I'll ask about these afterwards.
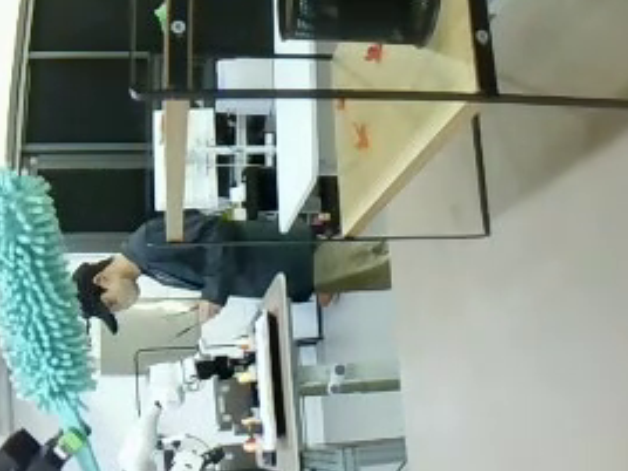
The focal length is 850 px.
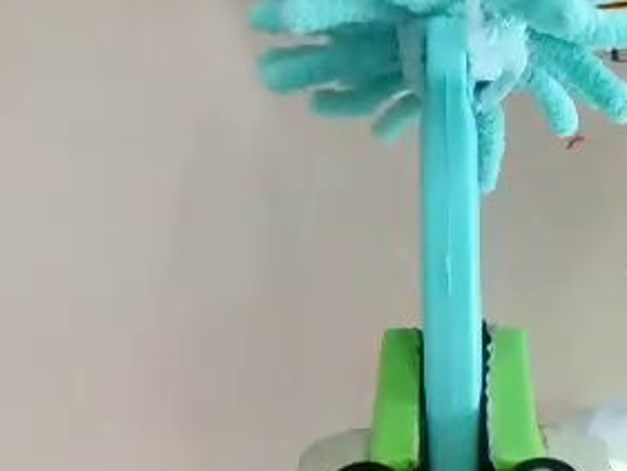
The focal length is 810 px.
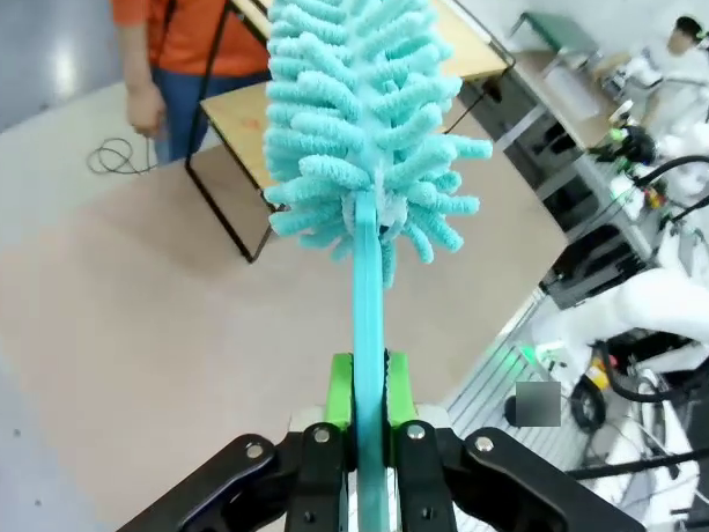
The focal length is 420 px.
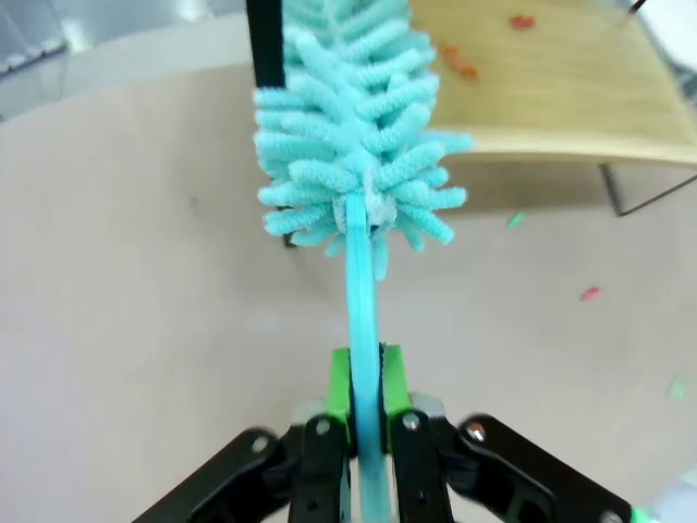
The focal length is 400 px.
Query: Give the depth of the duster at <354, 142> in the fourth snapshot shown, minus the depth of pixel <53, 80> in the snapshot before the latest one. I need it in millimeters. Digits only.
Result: -1390
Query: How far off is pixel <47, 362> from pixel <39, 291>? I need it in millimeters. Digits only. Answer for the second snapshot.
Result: 41
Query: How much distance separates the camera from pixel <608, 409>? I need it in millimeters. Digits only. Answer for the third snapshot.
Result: 1052
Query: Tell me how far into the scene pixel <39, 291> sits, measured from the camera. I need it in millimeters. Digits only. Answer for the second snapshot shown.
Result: 433
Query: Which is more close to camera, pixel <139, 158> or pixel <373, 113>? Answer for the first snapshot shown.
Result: pixel <373, 113>
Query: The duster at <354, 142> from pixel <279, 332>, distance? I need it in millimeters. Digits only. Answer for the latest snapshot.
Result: 253
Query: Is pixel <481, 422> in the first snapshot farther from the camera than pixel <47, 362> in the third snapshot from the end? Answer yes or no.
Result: yes
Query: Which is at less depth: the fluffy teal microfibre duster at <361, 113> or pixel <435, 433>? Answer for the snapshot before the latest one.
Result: pixel <435, 433>
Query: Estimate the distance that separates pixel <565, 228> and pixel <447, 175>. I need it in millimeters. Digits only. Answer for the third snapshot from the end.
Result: 676
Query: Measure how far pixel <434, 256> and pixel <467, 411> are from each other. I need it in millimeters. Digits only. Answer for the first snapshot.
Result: 209
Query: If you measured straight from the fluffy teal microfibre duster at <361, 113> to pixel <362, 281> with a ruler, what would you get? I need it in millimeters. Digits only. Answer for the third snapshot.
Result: 55
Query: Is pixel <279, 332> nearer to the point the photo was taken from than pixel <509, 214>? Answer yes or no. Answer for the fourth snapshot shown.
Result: yes
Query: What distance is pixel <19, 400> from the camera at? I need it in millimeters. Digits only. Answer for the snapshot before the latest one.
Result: 410
